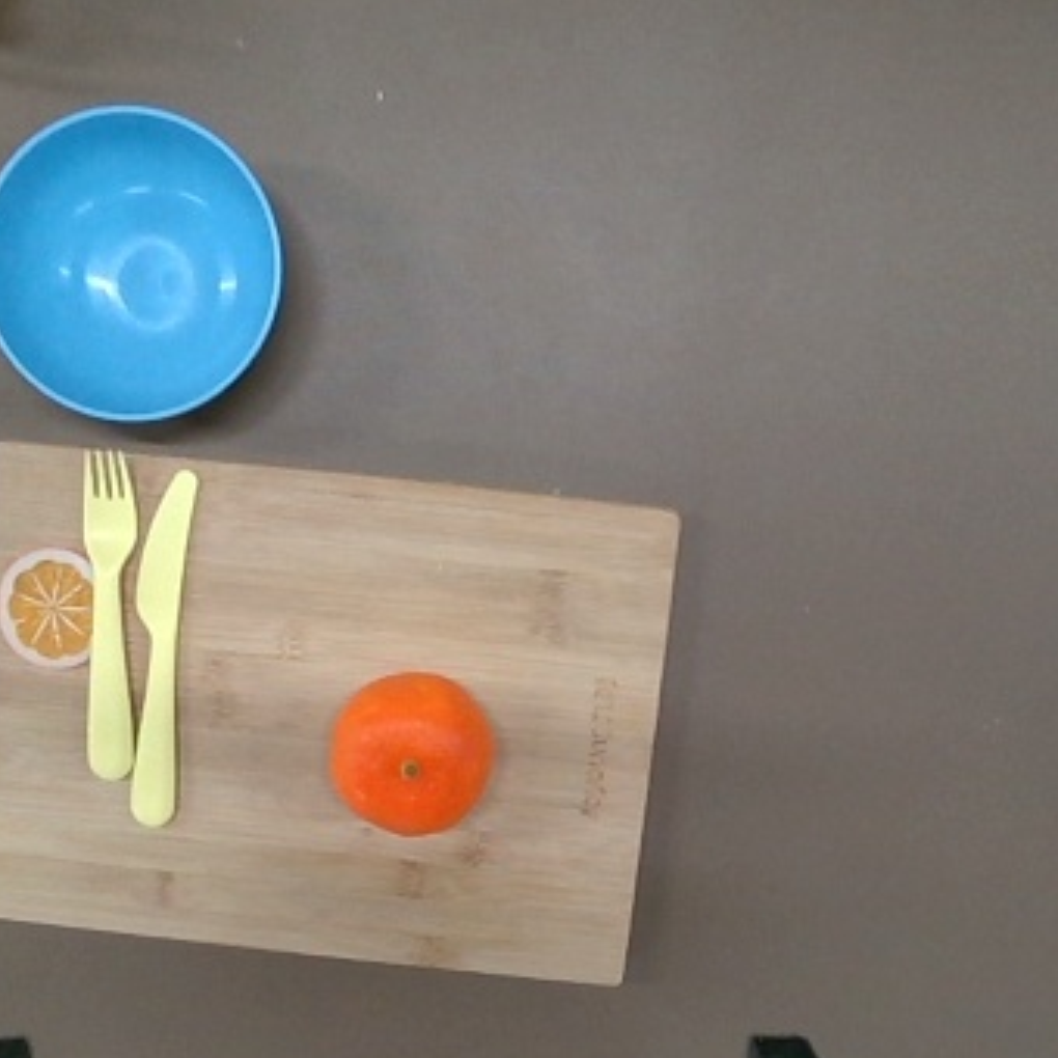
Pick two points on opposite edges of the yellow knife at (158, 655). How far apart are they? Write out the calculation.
Physical span ≈ 16.6 cm
Endpoints: (147, 826), (170, 484)
Span in pixels = √((170 - 147)² + (826 - 484)²) = 343 px
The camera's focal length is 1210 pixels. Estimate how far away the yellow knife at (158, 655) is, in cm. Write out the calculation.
Depth = focal length × physical span / span in pixels = 1210 × 16.6 / 343 = 58.6 cm
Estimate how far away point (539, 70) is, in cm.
55.9
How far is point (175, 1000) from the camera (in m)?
0.608
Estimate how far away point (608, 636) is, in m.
0.576
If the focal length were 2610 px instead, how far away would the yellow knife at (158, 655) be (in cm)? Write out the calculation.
Depth = focal length × physical span / span in pixels = 2610 × 16.6 / 343 = 126.3 cm
